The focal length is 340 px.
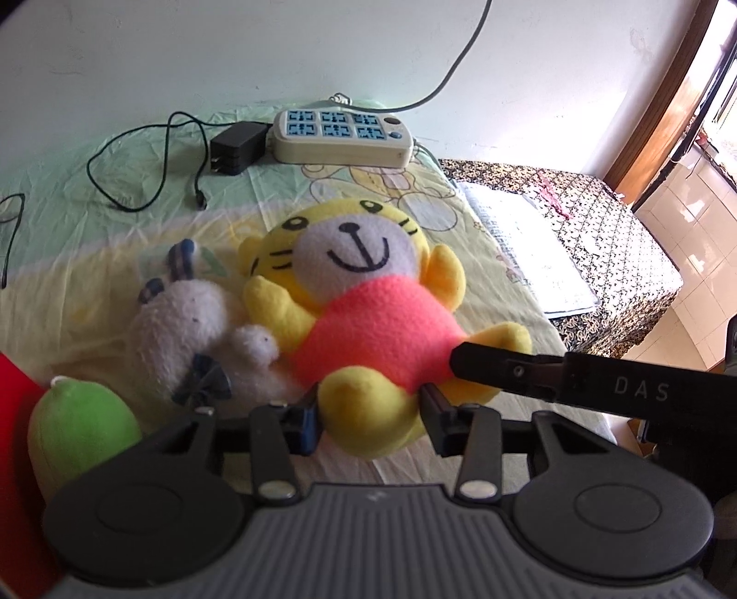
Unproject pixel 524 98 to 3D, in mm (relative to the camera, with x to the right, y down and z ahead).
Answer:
(320, -460, 607)

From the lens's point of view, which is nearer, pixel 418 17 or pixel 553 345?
pixel 553 345

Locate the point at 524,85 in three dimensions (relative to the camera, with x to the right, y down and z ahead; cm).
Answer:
(31.0, -47.5, 57.5)

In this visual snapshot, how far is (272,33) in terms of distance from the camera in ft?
1.159

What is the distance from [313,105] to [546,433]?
52.9cm

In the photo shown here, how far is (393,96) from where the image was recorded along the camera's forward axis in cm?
52.0

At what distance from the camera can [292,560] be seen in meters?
0.042

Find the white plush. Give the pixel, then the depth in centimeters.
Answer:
[184,331], 14.9 centimeters

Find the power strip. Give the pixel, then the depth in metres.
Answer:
(341, 138), 0.353 metres

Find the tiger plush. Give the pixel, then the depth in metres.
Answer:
[364,318], 0.169 metres

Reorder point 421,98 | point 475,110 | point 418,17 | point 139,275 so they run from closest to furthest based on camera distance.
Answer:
1. point 139,275
2. point 418,17
3. point 421,98
4. point 475,110

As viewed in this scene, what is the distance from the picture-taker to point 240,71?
15.06 inches

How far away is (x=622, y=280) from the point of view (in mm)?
616

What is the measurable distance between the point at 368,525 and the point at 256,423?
0.048m

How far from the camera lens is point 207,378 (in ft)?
0.504

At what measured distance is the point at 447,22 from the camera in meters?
0.417

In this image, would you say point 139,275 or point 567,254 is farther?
point 567,254

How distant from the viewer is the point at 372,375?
133mm

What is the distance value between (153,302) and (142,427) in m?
0.088

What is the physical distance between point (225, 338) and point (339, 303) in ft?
0.203
